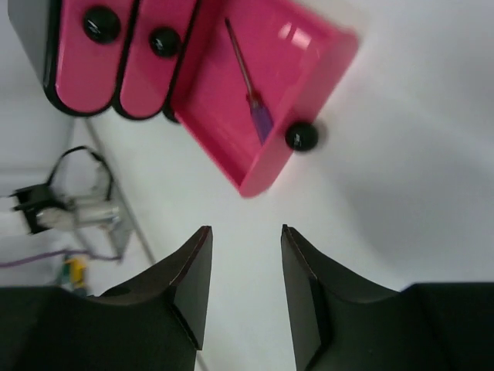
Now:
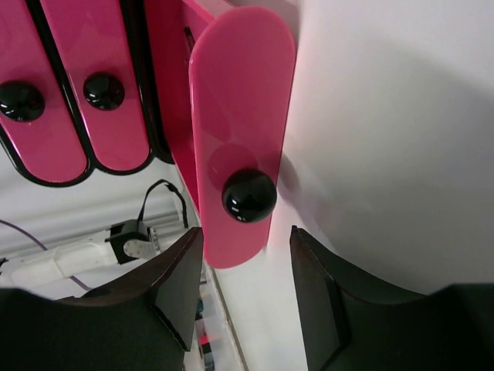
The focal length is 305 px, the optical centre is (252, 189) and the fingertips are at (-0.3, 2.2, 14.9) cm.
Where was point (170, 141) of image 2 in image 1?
[174, 102]
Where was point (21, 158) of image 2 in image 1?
[58, 73]
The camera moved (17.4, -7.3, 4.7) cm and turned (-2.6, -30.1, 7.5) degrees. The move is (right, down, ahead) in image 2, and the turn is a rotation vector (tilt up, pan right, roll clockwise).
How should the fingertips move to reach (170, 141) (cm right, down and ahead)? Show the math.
In image 1: (174, 102)
Lens distortion: small
Without the rotation = (174, 102) rotated by (2.6, 30.1, -7.5) degrees = (326, 87)
Disparity in x = 326 − 170 = 156 px
Pixels from centre = 326 − 252 = 74 px
Depth = (focal length × move right − pixels from centre × move ahead) ÷ disparity = (305 × 17.4 − 74 × 4.7) ÷ 156 = (5307 − 347.8) ÷ 156 = 4959.2 ÷ 156 = 31.8 cm
Right of the camera = (x − centre x) × depth ÷ focal length = (170 − 252) × 31.8 ÷ 305 = -8.5 cm
Down from the camera = (y − centre y) × depth ÷ focal length = (141 − 189) × 31.8 ÷ 305 = -5.0 cm
Offset = (right, down, depth) − fingertips = (-8.5, -5.0, 31.8) − (-0.3, 2.2, 14.9) = (-8.2, -7.2, 16.9) cm
Between the fingers? no
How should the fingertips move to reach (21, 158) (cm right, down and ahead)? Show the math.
In image 1: (58, 73)
Lens distortion: small
Without the rotation = (58, 73) rotated by (2.6, 30.1, -7.5) degrees = (226, 90)
Disparity in x = 226 − 21 = 205 px
Pixels from centre = 226 − 252 = -26 px
Depth = (focal length × move right − pixels from centre × move ahead) ÷ disparity = (305 × 17.4 − (-26) × 4.7) ÷ 205 = (5307 − (-122.2)) ÷ 205 = 5429.2 ÷ 205 = 26.5 cm
Right of the camera ≈ -20.4 cm
Down from the camera ≈ -2.8 cm
Offset = (right, down, depth) − fingertips = (-20.4, -2.8, 26.5) − (-0.3, 2.2, 14.9) = (-20.1, -5.0, 11.6) cm
Between the fingers? no
